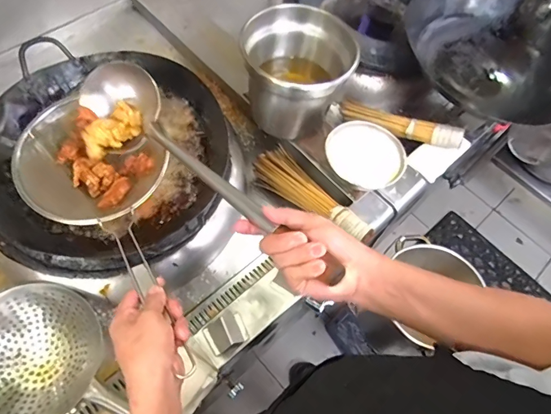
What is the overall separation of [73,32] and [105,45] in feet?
0.291

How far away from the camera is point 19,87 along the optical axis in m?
0.741

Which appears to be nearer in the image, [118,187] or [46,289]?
[118,187]

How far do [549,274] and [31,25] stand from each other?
1951 millimetres

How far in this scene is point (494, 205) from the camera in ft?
5.647

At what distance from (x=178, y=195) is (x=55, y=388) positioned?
0.386m

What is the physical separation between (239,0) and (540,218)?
149.3 cm

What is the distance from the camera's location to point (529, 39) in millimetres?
950

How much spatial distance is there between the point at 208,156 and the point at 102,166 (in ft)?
0.637

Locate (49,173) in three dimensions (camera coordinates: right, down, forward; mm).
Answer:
(-354, -52, 634)

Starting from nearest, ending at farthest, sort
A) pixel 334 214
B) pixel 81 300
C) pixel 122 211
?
pixel 122 211 → pixel 81 300 → pixel 334 214

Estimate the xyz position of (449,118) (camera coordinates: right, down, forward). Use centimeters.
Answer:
(42.6, -21.7, 99.7)

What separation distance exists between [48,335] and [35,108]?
1.369 feet

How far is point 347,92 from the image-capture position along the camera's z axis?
3.351 ft

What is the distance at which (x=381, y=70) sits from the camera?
0.996 m

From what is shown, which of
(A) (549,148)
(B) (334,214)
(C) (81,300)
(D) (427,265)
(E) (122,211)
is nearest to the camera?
(E) (122,211)

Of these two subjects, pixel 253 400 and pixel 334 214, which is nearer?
pixel 334 214

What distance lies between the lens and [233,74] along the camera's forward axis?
1002 mm

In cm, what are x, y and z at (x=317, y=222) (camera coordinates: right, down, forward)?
(4.6, 1.7, 44.8)

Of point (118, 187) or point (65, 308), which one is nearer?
point (118, 187)

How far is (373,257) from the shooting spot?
444 millimetres

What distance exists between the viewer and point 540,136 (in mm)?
1307

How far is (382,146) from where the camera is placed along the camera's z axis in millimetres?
854
